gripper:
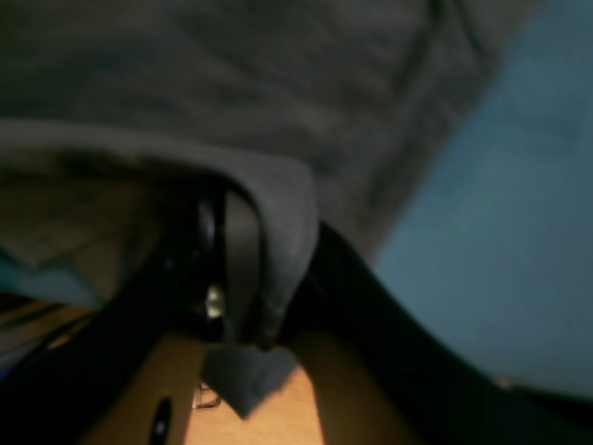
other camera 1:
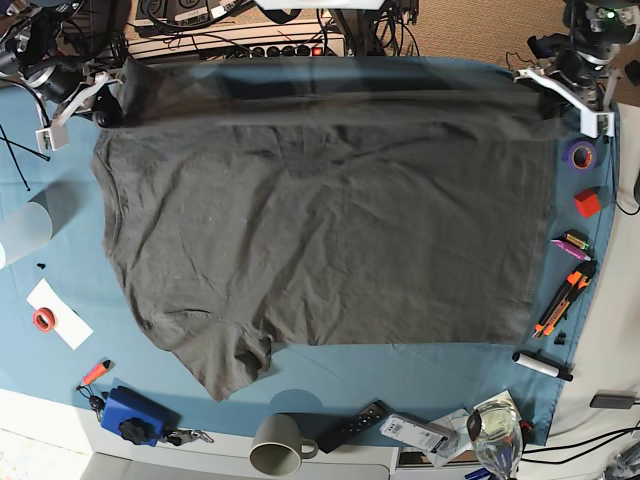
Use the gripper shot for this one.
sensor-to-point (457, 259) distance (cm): 16.8
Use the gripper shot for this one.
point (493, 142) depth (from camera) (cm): 16.2
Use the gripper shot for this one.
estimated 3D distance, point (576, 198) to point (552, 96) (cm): 3.9
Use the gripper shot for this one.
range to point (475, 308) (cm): 16.9
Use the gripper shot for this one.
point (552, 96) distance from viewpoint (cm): 16.0
